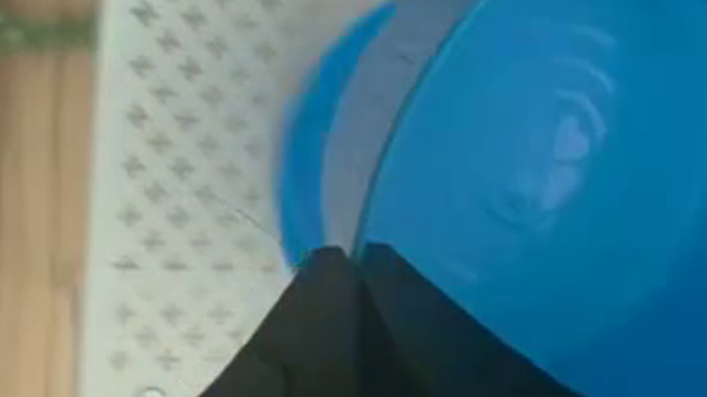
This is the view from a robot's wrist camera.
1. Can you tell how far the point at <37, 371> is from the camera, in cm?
Roughly 38.1 centimetres from the viewpoint.
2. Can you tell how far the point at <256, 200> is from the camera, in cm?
Roughly 26.1 centimetres from the viewpoint.
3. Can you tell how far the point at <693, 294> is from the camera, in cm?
Roughly 17.6 centimetres from the viewpoint.
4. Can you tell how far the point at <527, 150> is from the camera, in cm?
Roughly 16.1 centimetres from the viewpoint.
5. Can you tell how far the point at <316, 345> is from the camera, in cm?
Roughly 7.5 centimetres from the viewpoint.
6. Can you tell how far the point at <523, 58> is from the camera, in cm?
Roughly 15.2 centimetres from the viewpoint.
